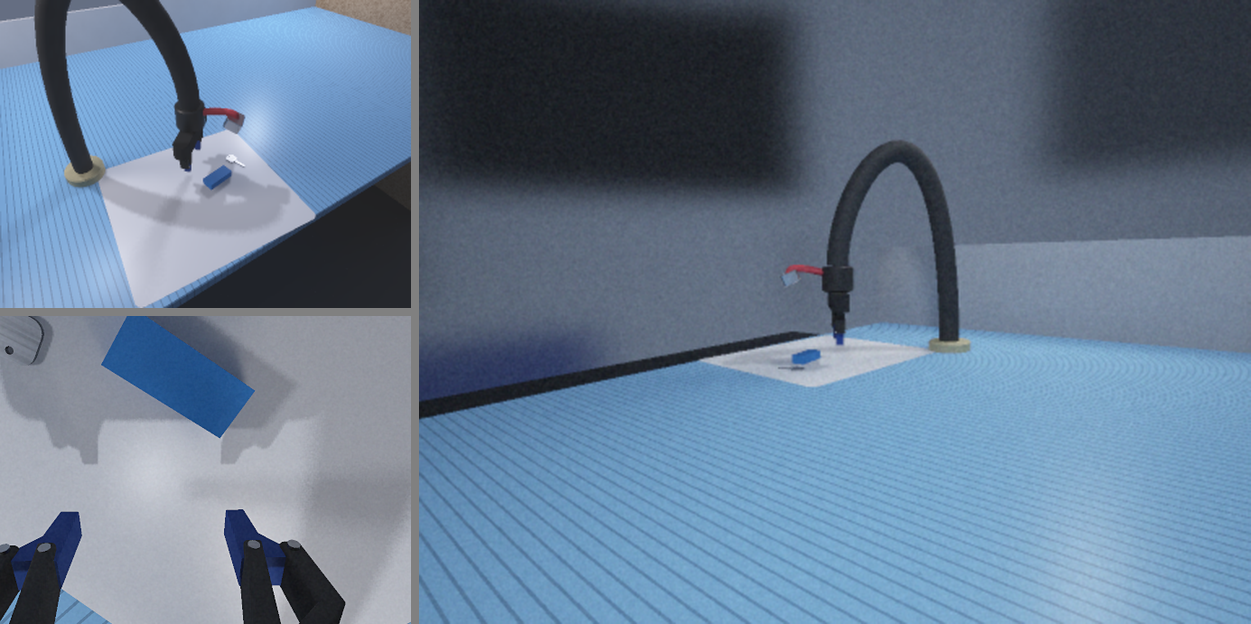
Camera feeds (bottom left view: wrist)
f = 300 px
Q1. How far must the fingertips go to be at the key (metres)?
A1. 0.114 m.

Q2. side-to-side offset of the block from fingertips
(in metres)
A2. Right 0.012 m.

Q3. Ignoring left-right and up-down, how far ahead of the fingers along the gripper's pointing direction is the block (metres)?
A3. 0.023 m.

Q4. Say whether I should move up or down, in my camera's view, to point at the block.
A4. Up.

